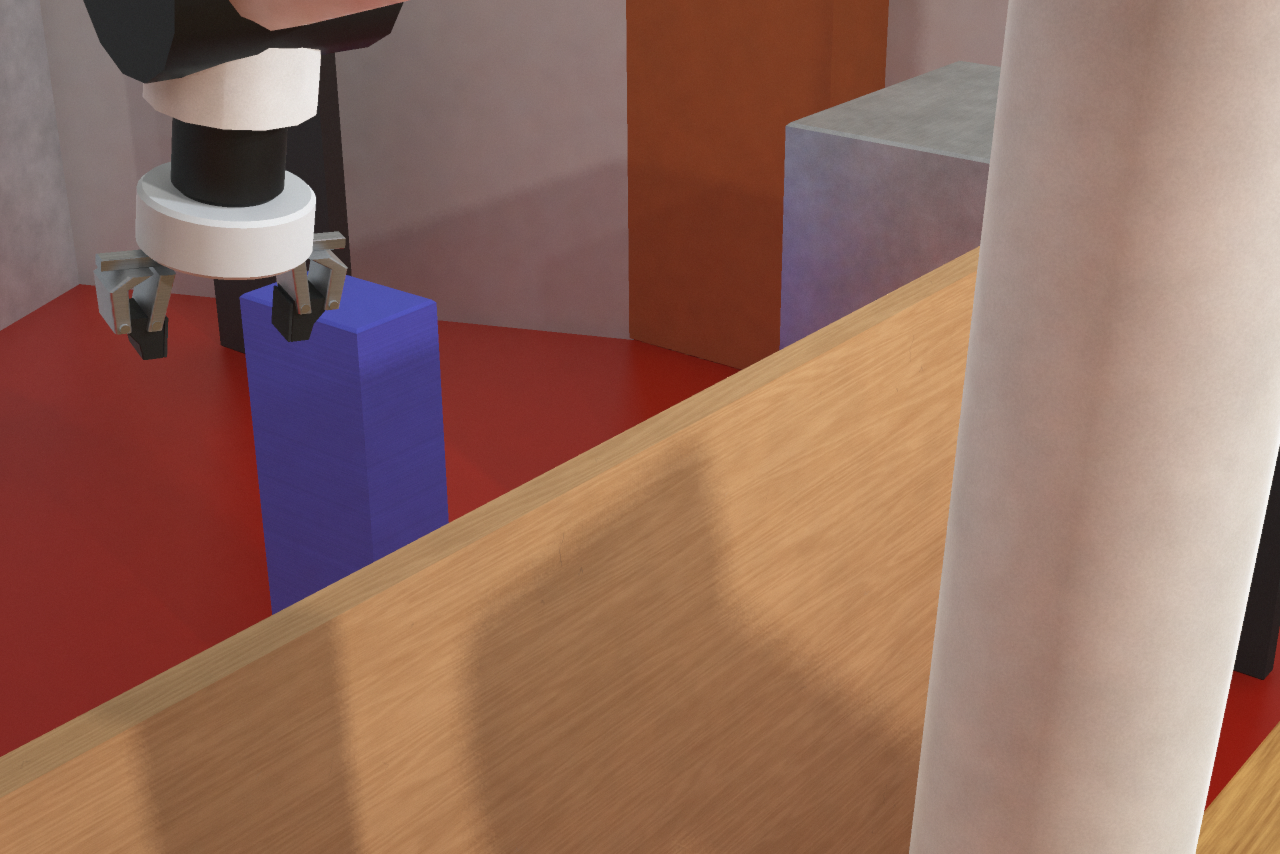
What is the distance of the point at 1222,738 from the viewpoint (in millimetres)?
2342

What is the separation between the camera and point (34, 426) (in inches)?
128.83

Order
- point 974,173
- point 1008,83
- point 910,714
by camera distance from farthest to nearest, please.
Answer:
1. point 974,173
2. point 910,714
3. point 1008,83

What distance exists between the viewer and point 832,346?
0.933 m

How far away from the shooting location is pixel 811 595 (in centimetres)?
98.0

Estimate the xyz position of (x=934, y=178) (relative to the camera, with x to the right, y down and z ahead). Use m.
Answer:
(0.326, -0.275, 2.005)

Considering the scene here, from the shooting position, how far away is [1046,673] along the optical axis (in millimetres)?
451

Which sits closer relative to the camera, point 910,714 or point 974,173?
point 910,714

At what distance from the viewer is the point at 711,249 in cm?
343.7

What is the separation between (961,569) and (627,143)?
3.073 metres

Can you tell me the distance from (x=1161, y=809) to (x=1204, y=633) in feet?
0.173

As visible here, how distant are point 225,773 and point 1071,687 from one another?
0.337 m

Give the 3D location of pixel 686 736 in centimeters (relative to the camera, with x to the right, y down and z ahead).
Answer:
(2.3, 15.6, 91.2)

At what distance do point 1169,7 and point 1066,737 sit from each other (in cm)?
18.4

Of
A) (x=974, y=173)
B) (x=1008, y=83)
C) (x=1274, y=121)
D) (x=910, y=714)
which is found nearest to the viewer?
(x=1274, y=121)

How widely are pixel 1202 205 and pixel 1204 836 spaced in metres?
0.617

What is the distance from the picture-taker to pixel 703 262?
346.0cm

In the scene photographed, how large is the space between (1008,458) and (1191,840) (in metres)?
0.128

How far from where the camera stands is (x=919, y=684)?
44.13 inches

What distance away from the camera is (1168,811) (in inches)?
18.52

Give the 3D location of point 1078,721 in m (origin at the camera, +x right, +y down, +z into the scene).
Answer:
(0.110, 0.074, 0.454)

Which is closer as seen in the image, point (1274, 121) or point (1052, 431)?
point (1274, 121)

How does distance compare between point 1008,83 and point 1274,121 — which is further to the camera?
point 1008,83
